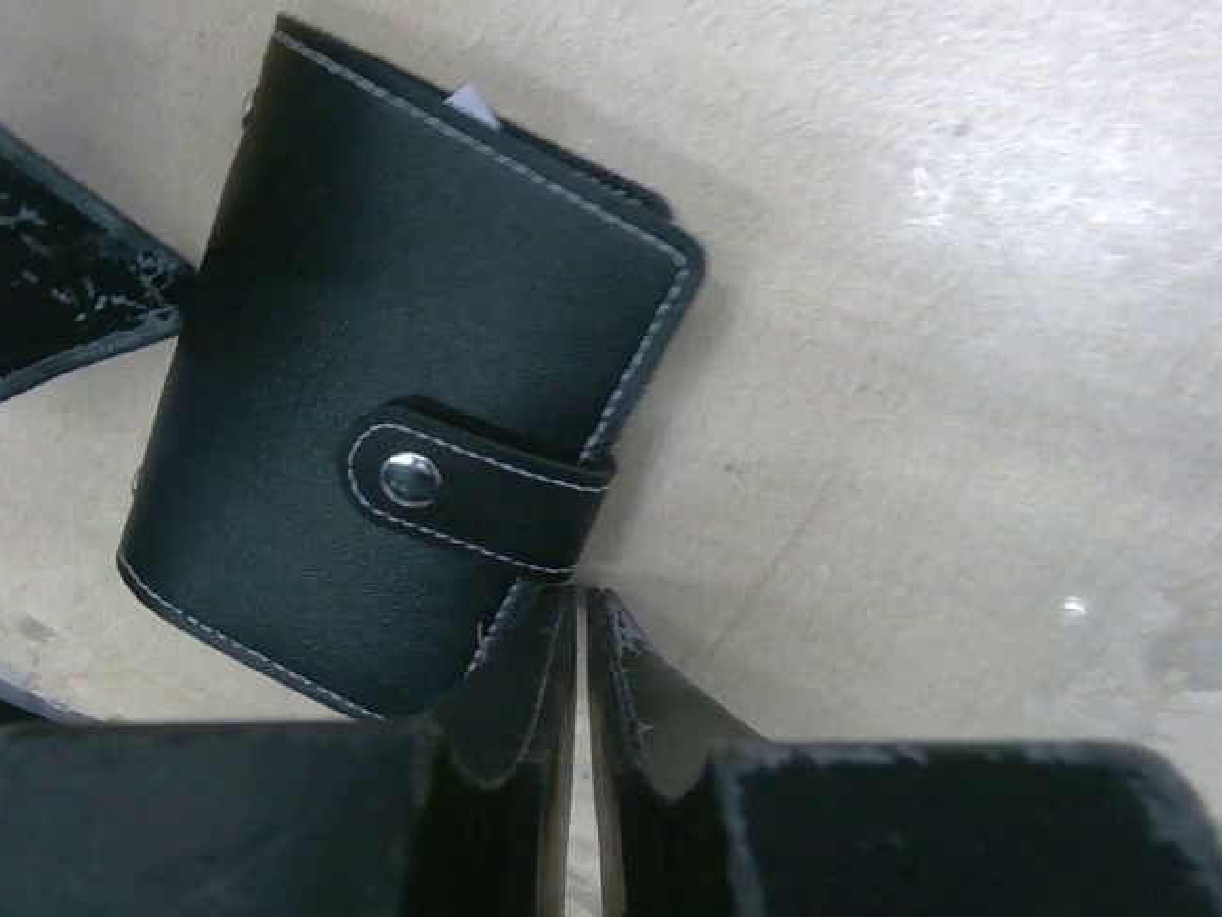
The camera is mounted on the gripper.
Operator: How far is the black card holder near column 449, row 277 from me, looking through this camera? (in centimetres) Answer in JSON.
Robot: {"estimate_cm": 12.6}
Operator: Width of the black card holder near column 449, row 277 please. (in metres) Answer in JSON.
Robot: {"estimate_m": 0.080}
